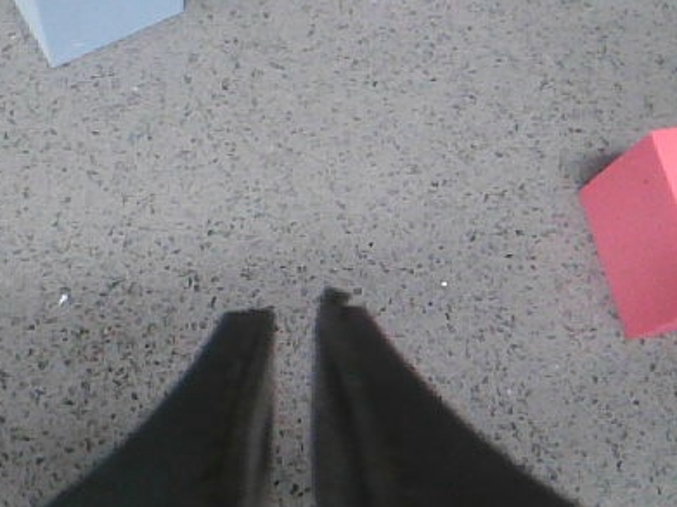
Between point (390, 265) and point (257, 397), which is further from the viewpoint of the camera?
point (390, 265)

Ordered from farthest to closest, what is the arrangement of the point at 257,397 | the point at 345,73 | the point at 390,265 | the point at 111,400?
the point at 345,73 → the point at 390,265 → the point at 111,400 → the point at 257,397

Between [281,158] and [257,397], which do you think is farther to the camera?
[281,158]

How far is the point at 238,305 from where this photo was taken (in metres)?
0.32

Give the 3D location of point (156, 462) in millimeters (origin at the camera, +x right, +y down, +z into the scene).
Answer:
(-17, 19, 79)

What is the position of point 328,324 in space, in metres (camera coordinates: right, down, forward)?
(-0.001, 0.009, 0.115)

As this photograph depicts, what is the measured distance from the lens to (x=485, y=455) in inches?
3.24

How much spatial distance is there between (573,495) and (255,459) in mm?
246

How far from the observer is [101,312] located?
308mm

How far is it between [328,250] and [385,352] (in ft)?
0.73

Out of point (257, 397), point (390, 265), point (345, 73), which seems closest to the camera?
point (257, 397)

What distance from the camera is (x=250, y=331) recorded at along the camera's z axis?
0.11 meters

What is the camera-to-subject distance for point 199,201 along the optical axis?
32.6 centimetres

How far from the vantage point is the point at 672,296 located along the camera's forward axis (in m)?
0.31

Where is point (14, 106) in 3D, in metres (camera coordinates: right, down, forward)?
(-0.127, -0.057, 0.324)

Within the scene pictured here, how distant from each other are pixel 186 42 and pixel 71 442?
163 millimetres

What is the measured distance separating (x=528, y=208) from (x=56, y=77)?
0.20 meters

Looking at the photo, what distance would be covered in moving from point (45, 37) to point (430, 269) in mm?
172

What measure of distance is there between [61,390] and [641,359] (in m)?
0.22

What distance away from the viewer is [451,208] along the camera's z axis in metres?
0.34

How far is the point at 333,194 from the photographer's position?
33.7cm

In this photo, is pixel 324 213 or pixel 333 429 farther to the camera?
pixel 324 213

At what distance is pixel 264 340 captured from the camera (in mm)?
111
